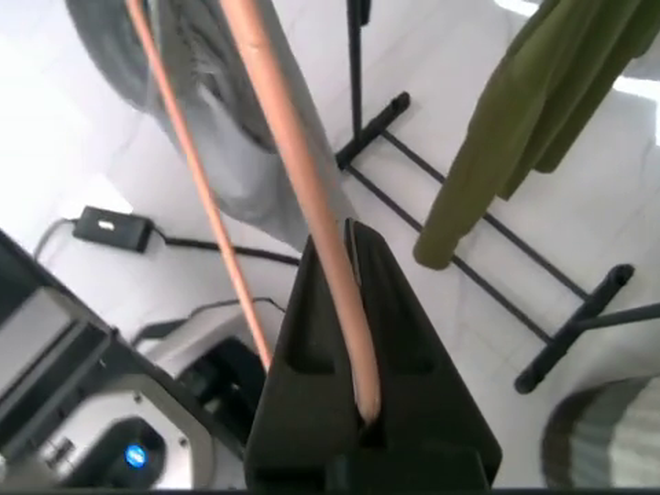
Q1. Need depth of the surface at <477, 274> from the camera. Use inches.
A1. Approximately 45.2 in.

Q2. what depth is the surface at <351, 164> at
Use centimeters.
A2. Approximately 125.4 cm.

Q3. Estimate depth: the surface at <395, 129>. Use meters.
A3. Approximately 1.272 m.

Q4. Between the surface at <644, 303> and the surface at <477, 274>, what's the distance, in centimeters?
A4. Approximately 38.8 cm.

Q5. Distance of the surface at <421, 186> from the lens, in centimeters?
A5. Approximately 122.2 cm.

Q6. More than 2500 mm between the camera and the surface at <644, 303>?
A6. No.

